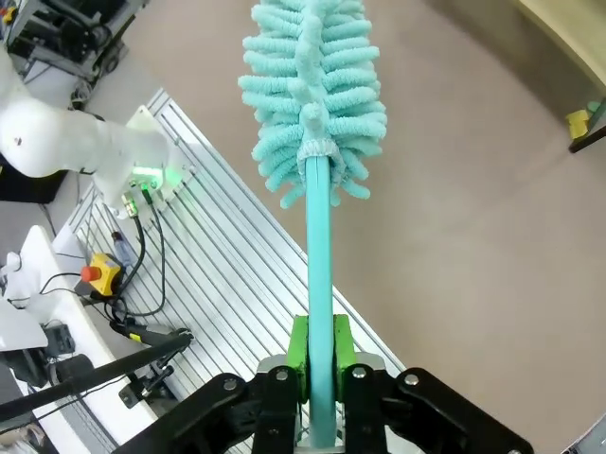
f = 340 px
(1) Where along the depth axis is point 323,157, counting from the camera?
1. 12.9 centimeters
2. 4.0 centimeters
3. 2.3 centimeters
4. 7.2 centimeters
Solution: 1
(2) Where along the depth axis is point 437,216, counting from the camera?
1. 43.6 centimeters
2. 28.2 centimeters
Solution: 1
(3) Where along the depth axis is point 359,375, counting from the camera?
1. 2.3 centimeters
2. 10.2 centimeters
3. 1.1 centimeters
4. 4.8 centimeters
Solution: 2
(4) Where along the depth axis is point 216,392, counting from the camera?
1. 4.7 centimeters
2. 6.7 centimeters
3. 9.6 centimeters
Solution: 3
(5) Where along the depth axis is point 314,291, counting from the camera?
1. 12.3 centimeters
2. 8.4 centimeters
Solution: 1
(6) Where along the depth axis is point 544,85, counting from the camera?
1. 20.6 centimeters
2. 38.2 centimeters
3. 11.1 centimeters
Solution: 2
